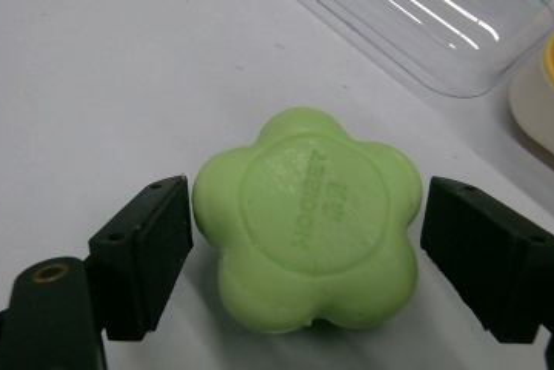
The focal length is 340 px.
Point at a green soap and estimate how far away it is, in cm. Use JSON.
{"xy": [307, 198], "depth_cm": 8.3}
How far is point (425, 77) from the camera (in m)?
0.149
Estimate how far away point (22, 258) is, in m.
0.110
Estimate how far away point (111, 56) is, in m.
0.149
